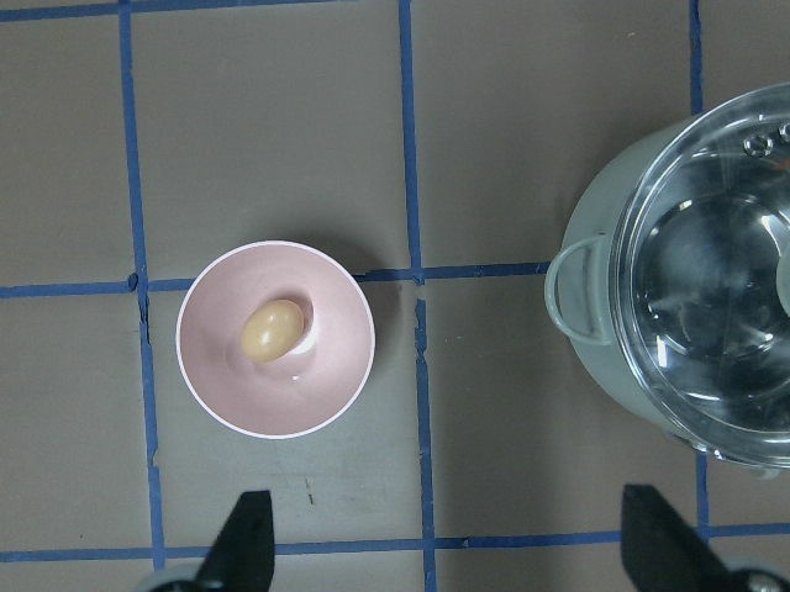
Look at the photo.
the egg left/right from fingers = 11 centimetres to the left.
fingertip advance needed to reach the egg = 30 centimetres.
